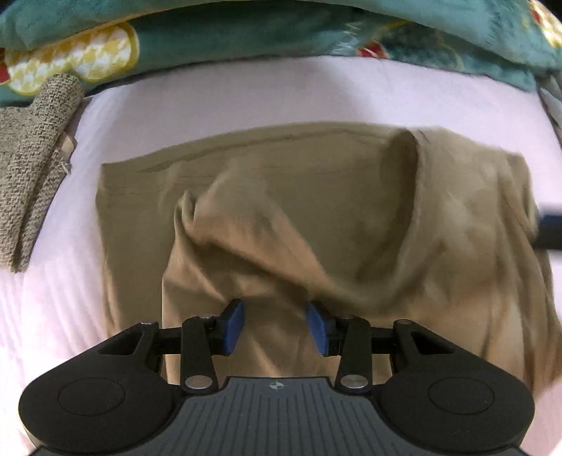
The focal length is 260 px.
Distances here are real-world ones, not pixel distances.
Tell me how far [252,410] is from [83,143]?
0.308 m

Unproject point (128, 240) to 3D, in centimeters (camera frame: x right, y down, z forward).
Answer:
(-11.3, -0.2, 17.9)

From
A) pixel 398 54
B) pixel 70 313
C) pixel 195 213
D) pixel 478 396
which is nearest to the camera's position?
pixel 478 396

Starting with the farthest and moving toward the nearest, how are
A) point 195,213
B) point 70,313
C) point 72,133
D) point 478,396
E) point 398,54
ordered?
point 398,54 → point 72,133 → point 70,313 → point 195,213 → point 478,396

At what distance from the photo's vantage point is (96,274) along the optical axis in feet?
0.596

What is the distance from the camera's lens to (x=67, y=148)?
20.7 cm

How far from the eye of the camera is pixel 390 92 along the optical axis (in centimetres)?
24.9

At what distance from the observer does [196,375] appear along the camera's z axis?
0.063 meters

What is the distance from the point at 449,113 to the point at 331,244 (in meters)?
0.248

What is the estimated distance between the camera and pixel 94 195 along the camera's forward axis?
0.663 ft

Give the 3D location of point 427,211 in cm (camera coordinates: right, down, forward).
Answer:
(9.7, -2.1, 15.0)

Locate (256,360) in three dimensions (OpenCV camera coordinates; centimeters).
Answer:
(-1.2, 6.9, 14.6)

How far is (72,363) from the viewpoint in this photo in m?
0.054

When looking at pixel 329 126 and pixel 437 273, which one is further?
pixel 329 126

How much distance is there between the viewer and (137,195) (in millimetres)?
193

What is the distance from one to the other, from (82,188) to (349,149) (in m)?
0.256

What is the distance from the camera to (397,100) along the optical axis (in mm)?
246

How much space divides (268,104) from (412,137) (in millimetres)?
141

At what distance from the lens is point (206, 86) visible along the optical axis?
240mm

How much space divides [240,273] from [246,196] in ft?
0.141

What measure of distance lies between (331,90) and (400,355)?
26.2 cm

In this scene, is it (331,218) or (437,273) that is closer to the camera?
(437,273)

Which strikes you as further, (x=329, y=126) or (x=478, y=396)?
(x=329, y=126)
